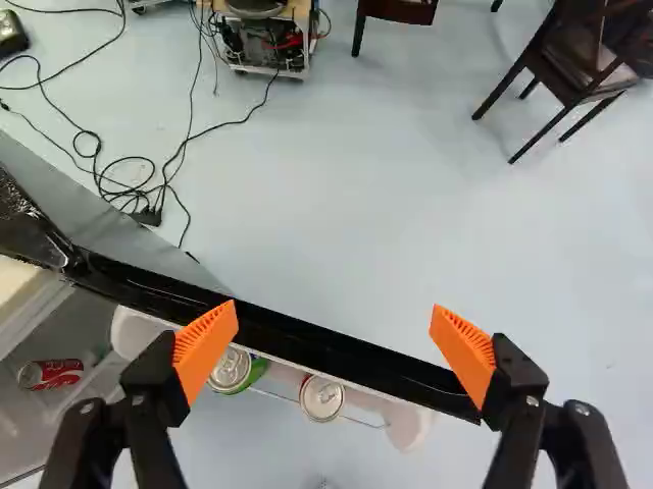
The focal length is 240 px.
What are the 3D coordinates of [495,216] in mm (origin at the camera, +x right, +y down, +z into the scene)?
(838, -207, 1276)

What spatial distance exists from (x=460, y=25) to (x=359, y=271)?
204.5 centimetres

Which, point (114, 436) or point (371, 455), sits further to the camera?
point (371, 455)

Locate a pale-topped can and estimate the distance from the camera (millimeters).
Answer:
(323, 398), 287 millimeters

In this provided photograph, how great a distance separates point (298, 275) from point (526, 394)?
1.02 metres

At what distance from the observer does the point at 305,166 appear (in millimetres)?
1272

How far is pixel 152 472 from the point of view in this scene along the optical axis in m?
0.08

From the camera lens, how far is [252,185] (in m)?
1.21

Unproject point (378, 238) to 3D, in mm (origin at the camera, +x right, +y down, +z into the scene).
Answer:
(203, -82, 1183)

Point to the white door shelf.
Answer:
(408, 426)

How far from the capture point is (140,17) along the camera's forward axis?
1527mm

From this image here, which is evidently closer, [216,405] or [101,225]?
[101,225]

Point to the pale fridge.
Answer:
(40, 309)

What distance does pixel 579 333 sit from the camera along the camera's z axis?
1118 millimetres

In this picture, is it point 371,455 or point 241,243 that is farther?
point 241,243

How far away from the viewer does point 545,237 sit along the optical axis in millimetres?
1260

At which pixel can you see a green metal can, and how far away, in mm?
(233, 372), 272 mm

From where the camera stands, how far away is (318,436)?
2.938 feet

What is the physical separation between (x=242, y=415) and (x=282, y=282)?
1.690ft

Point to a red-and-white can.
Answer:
(51, 374)

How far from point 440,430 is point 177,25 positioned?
2.67 metres

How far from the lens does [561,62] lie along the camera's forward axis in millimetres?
977
